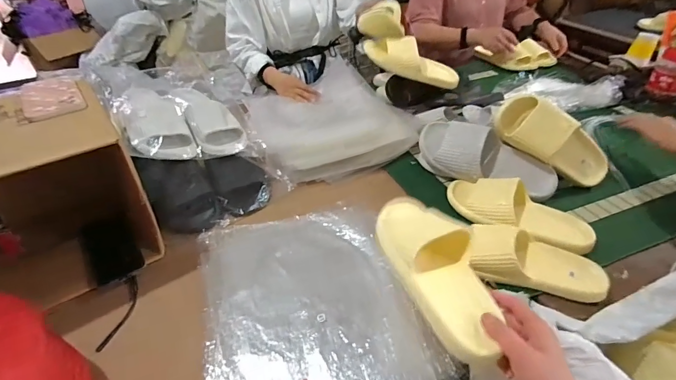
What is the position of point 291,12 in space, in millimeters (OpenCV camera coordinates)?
(-163, -617, 1252)

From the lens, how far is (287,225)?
2.364 feet

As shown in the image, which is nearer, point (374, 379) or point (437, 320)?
point (437, 320)

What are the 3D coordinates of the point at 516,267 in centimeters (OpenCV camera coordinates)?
(27.7, 12.0, 55.6)

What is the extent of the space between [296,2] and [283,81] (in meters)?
0.302

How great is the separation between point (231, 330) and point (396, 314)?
0.252 meters

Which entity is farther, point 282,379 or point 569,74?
point 569,74

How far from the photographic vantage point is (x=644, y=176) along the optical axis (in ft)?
3.055

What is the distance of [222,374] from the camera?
1.614 feet

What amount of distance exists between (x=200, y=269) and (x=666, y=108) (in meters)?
1.515

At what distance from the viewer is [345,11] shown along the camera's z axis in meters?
1.333

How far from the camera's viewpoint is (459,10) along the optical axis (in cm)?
151.8

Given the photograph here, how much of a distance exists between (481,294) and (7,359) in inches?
21.75

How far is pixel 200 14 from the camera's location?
239.1 cm

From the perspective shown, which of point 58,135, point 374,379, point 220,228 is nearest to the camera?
point 374,379

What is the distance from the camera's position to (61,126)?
575mm

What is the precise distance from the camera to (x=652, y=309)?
52.0cm

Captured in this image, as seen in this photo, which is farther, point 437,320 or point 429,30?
point 429,30

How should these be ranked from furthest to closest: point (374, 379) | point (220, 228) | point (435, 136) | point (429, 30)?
point (429, 30)
point (435, 136)
point (220, 228)
point (374, 379)

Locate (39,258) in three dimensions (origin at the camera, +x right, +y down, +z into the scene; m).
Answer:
(-0.579, 0.133, 0.698)

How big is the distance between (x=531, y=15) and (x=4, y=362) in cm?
200.3

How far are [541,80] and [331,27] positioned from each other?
75.1cm

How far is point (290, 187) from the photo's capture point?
0.804 metres
